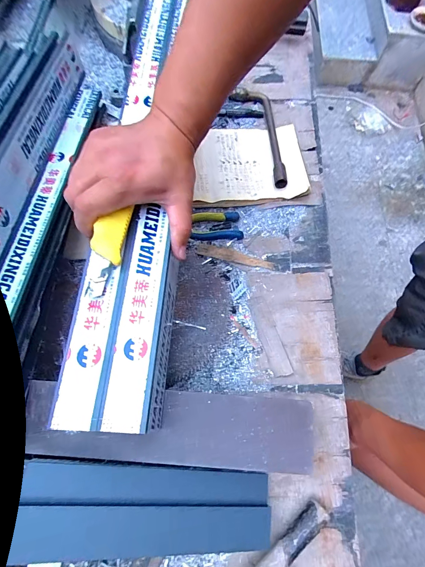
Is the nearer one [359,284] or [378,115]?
[359,284]

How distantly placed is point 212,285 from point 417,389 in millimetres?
1040

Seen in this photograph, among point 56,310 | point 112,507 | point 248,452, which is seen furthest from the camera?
point 56,310

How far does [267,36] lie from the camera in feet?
0.981

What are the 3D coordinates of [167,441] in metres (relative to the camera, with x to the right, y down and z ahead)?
(-0.050, 0.181, 0.312)

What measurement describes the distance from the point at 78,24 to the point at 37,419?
0.841m

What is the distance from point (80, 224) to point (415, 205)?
1649 millimetres

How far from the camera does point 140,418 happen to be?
10.16 inches

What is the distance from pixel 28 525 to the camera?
0.240 metres

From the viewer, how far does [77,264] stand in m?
0.526

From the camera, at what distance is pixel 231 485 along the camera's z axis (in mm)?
314

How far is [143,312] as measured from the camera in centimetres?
30.1

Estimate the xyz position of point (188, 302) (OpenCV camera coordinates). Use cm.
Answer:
(-3.9, 3.6, 48.1)

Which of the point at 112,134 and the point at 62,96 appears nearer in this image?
the point at 112,134

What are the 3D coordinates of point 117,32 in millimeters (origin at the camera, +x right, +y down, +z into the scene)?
(-192, -505, 668)

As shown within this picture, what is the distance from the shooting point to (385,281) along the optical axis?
1.235 metres

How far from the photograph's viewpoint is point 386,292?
3.972 ft

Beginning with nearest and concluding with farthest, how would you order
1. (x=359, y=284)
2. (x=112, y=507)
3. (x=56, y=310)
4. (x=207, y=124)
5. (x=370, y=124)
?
(x=112, y=507) → (x=207, y=124) → (x=56, y=310) → (x=359, y=284) → (x=370, y=124)

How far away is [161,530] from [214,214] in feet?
1.540

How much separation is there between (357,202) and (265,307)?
4.001 ft

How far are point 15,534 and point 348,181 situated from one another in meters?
1.655

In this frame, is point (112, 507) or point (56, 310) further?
point (56, 310)

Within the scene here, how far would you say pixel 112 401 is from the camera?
26.5 cm
